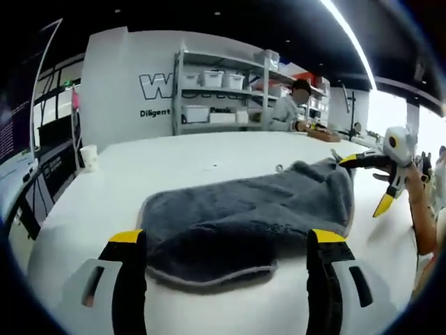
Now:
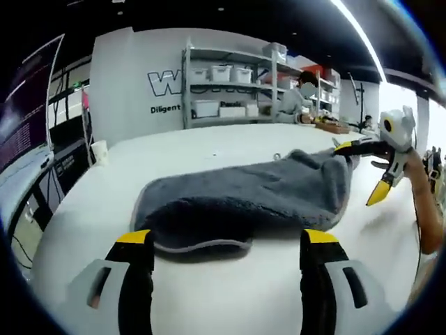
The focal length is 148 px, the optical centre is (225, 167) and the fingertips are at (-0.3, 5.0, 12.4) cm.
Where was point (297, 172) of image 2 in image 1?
[303, 185]
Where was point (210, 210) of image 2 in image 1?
[236, 236]
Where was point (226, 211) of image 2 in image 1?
[253, 236]
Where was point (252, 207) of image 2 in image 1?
[281, 230]
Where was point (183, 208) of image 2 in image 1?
[206, 235]
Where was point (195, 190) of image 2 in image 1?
[204, 207]
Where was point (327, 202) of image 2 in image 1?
[336, 216]
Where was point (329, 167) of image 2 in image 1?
[336, 181]
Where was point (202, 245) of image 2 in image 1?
[232, 276]
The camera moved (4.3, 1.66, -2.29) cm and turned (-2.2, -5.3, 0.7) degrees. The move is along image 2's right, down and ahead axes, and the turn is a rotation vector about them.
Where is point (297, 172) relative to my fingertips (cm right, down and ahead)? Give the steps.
In image 1: (303, 185)
Lens distortion: too large to triangulate
Depth by eye ≈ 32.5 cm
Right of the camera ≈ 17.0 cm
Down from the camera ≈ 1.2 cm
Offset = (right, down, depth) - fingertips = (17.0, 1.2, 32.5) - (-0.3, 5.0, 12.4) = (17.3, -3.8, 20.1) cm
Between the fingers? no
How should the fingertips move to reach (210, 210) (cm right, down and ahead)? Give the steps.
In image 1: (236, 236)
Lens distortion: small
With the camera's turn undone = (236, 236) rotated by (2.2, 5.3, -0.7) degrees = (250, 230)
Shift in x = 250 - 210 = 40 px
Pixels from centre = 250 - 225 = 25 px
Depth = (focal length · move right - pixels from centre · move ahead) / shift = (148 · 4.3 - 25 · (-2.29)) / 40 = (636.4 - (-57.25)) / 40 = 693.65 / 40 = 17.3 cm
Right of the camera ≈ -1.8 cm
Down from the camera ≈ 5.2 cm
Offset = (right, down, depth) - fingertips = (-1.8, 5.2, 17.3) - (-0.3, 5.0, 12.4) = (-1.5, 0.2, 4.9) cm
Between the fingers? no
